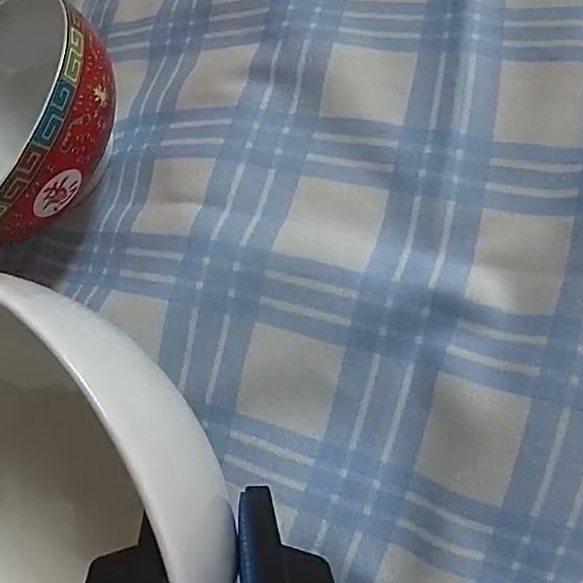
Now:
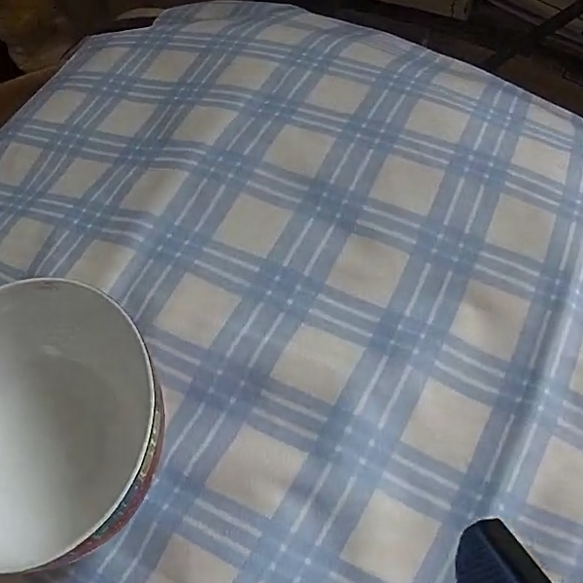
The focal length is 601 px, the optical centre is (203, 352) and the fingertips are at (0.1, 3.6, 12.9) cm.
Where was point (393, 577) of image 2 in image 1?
[381, 115]
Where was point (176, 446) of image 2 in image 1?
[146, 97]
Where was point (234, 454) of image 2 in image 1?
[195, 75]
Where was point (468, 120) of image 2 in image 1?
out of view
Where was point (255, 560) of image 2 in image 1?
[230, 145]
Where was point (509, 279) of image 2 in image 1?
out of view
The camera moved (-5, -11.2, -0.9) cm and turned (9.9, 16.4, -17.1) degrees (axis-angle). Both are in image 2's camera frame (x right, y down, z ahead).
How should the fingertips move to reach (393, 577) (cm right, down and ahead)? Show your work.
In image 1: (381, 115)
Lens distortion: too large to triangulate
Depth: about 19.7 cm
Right of the camera: about 6.8 cm
Down from the camera: about 8.1 cm
From the fingertips = (right, down, depth) - fingertips = (6.8, 8.1, 19.7) - (0.1, 3.6, 12.9) = (6.7, 4.5, 6.8) cm
Would closing now pinch that exact spot? no
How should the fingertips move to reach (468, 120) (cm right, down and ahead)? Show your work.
In image 1: out of view, so can't triangulate
Depth: about 27.4 cm
Right of the camera: about 13.8 cm
Down from the camera: about -12.1 cm
From the fingertips = (right, down, depth) - fingertips = (13.8, -12.1, 27.4) - (0.1, 3.6, 12.9) = (13.7, -15.7, 14.5) cm
Would closing now pinch that exact spot? no
